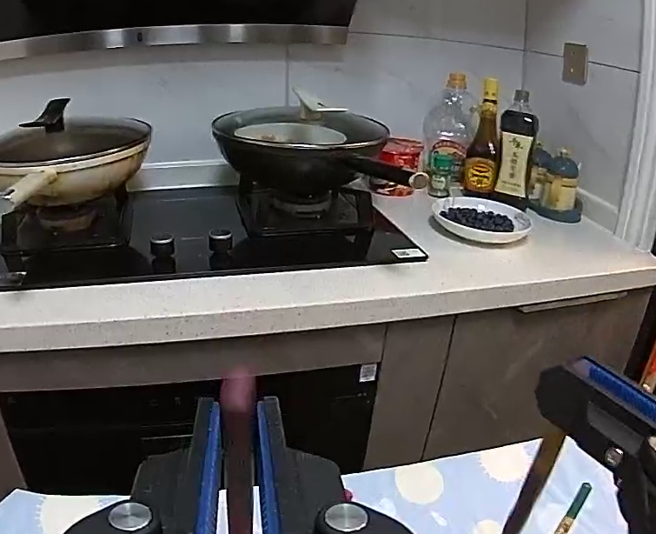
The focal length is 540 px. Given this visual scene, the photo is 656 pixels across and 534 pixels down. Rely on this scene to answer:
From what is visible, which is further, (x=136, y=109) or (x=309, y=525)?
(x=136, y=109)

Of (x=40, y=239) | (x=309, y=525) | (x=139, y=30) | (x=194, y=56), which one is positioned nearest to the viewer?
(x=309, y=525)

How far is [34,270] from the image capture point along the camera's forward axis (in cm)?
75.0

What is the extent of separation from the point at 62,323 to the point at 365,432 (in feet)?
1.737

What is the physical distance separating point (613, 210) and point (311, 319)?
77.9 cm

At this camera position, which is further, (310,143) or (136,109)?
(136,109)

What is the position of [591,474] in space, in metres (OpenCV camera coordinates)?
(0.317, 0.235, 0.540)

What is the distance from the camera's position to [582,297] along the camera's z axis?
89.9cm

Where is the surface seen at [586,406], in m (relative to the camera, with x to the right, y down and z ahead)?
(0.078, 0.040, 0.143)

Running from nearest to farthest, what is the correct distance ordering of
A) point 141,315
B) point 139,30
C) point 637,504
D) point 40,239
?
point 637,504 < point 141,315 < point 40,239 < point 139,30

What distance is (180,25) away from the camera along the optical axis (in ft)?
3.270

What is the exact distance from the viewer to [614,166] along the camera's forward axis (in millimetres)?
1066

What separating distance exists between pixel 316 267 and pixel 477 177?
1.793 ft

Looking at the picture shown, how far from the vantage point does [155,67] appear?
107.2 centimetres

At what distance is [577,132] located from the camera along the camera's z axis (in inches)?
46.31

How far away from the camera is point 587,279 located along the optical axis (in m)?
0.885

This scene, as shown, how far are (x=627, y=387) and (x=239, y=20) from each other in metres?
1.068

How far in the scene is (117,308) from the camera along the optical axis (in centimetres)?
67.9

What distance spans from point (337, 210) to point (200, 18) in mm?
487

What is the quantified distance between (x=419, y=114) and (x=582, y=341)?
0.677 m

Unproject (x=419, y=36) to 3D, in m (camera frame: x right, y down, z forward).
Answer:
(0.241, -0.561, 1.226)

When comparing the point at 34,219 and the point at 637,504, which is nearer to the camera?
the point at 637,504

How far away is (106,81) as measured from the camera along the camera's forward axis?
1048 millimetres
